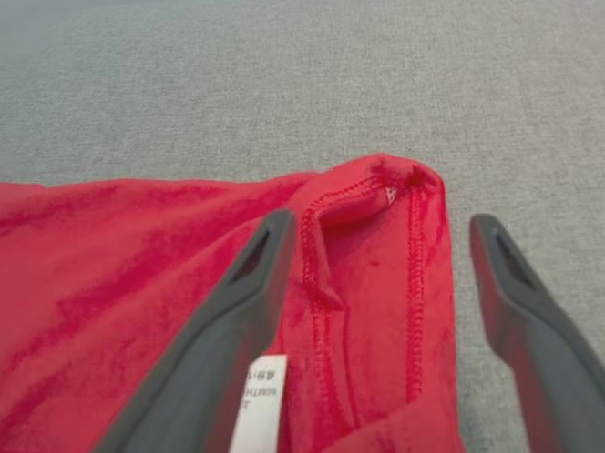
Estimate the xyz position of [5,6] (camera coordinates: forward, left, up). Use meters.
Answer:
(0.698, 0.425, 0.318)

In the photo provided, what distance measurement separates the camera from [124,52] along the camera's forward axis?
30.8cm

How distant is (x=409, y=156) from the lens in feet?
0.657

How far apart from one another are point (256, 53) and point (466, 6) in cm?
13.8

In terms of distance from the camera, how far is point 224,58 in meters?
0.279

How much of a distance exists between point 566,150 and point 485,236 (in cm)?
12.6

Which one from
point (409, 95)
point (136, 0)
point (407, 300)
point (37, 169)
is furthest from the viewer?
point (136, 0)

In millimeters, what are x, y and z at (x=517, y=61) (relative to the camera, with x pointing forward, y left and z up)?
(227, -118, 92)

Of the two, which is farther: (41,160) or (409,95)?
(41,160)

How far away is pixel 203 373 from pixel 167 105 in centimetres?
21.4

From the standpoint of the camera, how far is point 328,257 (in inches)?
6.85

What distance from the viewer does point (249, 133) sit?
0.758 feet

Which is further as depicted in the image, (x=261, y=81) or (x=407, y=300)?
(x=261, y=81)

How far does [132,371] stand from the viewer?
16.8 centimetres

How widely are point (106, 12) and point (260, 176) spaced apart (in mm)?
238

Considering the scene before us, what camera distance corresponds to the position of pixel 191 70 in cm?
27.8

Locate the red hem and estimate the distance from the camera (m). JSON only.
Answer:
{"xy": [375, 260], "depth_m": 0.169}

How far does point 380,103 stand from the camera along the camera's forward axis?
8.87 inches
